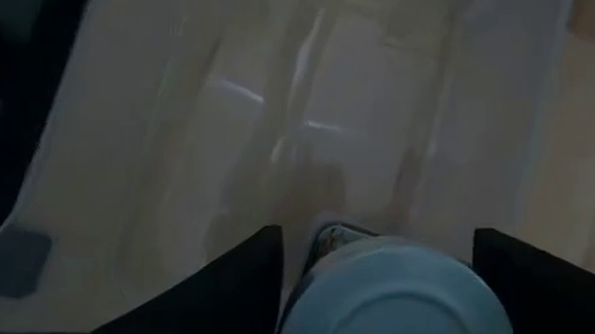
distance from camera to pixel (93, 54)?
19.6 cm

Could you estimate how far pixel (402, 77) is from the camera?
19.0 cm

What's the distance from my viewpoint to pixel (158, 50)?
19.5 cm

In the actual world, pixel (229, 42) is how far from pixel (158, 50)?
3.1 cm

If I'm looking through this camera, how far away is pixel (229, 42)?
19.4 cm

